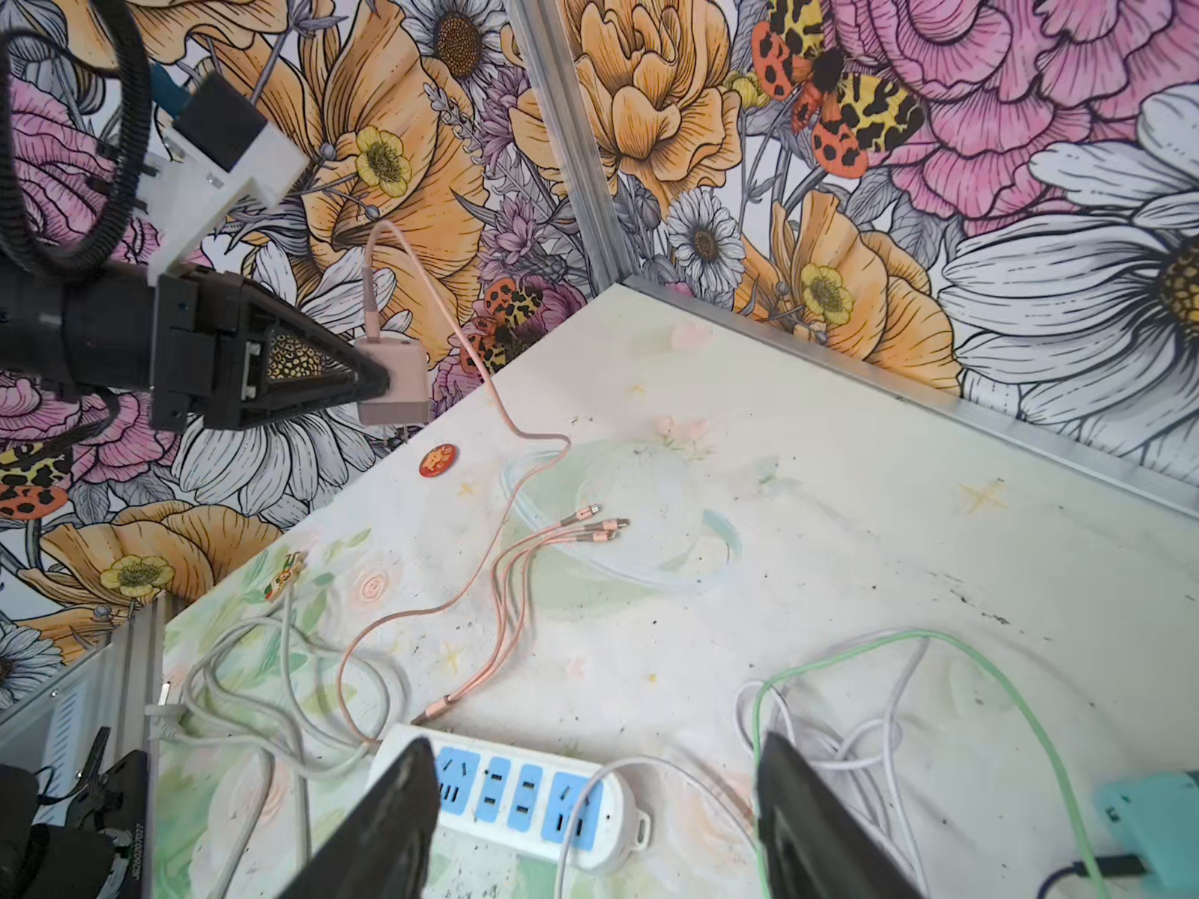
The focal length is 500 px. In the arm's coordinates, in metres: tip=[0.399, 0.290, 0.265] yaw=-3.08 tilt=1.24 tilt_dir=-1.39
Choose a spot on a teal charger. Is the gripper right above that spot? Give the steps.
Teal charger: at (1182, 819)
Spot straight below the gripper: below the picture
Gap right in the picture ≈ 0.199 m
Gap up in the picture ≈ 0.019 m
Picture right, in the arm's axes = (cos(yaw), sin(yaw)) = (cos(-3.08), sin(-3.08)) = (-0.998, -0.062)
Picture up, in the arm's axes = (-sin(yaw), cos(yaw)) = (0.062, -0.998)
Move = gap right × picture right + gap up × picture up = 0.199 × (-0.998, -0.062) + 0.019 × (0.062, -0.998) = (-0.197, -0.031) m
Target = tip + move = (0.399, 0.290) + (-0.197, -0.031) = (0.202, 0.259) m
Length of the move = √((-0.197)² + (-0.031)²) = 0.199 m
Lined up (within 0.02 m)? 0.199 ≥ 0.02, so no
